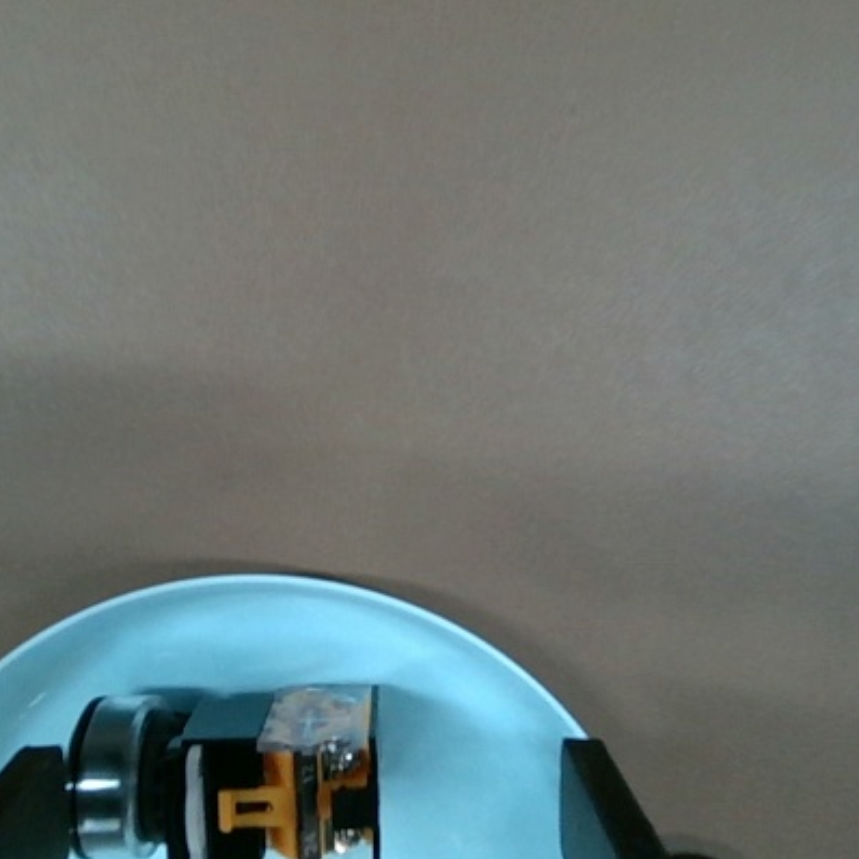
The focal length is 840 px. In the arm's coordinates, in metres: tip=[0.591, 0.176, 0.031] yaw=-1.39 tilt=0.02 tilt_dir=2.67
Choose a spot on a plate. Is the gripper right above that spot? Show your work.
Plate: pixel (473, 734)
Where the gripper would land: (325, 719)
Gap right in the image ≈ 0.034 m
Gap up in the image ≈ -0.014 m
Image right, in the arm's axes = (cos(yaw), sin(yaw)) = (cos(-1.39), sin(-1.39)) = (0.180, -0.984)
Image up, in the arm's axes = (-sin(yaw), cos(yaw)) = (0.984, 0.180)
Move = gap right × image right + gap up × image up = 0.034 × (0.180, -0.984) + (-0.014) × (0.984, 0.180) = (-0.008, -0.036) m
Goal = tip + move = (0.591, 0.176) + (-0.008, -0.036) = (0.583, 0.140) m
Distance to move = √((-0.008)² + (-0.036)²) = 0.037 m
Lined up (within 0.02 m)? 0.037 ≥ 0.02, so no
